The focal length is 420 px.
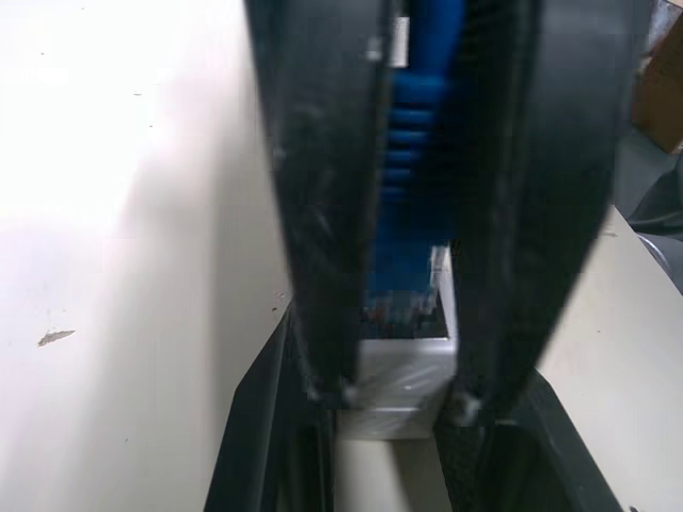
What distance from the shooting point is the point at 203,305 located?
0.10 m

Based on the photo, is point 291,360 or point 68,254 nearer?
point 291,360

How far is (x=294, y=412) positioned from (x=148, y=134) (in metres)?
0.13

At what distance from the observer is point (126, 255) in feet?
0.37

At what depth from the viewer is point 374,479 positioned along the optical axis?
0.08 metres

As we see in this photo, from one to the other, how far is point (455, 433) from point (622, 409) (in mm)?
51

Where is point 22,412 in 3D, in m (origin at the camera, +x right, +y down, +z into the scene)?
(-0.064, 0.031, 0.084)

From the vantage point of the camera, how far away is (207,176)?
13.6cm

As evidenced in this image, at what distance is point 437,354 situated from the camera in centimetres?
6.6

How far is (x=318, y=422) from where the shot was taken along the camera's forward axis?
0.06m

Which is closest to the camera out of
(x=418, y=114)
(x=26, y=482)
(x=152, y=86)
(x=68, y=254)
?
(x=418, y=114)

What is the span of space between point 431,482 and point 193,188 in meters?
0.10

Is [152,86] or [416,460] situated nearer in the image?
[416,460]

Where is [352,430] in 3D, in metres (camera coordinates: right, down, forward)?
(0.002, 0.033, 0.080)

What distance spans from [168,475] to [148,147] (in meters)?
0.11

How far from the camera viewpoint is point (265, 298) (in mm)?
106

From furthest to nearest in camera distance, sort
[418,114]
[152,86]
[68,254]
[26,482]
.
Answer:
1. [152,86]
2. [68,254]
3. [26,482]
4. [418,114]

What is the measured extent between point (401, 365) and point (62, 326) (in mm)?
80

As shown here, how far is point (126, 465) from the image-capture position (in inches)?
3.11

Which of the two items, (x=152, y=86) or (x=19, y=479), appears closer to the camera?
(x=19, y=479)

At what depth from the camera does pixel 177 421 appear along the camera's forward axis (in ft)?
0.28

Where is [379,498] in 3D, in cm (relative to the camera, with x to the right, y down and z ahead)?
(0.7, 4.6, 7.9)
